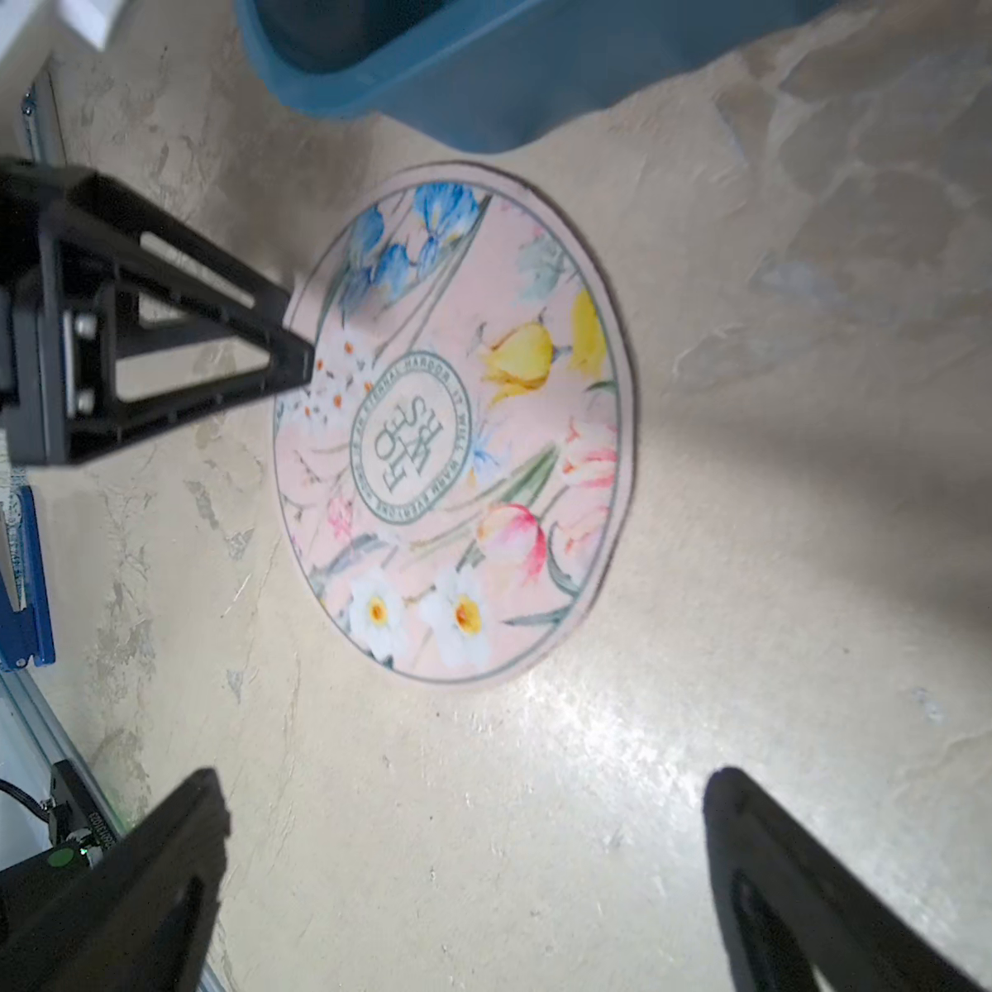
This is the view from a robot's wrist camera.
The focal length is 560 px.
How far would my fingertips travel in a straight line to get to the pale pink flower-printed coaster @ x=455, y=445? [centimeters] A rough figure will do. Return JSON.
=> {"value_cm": 13}
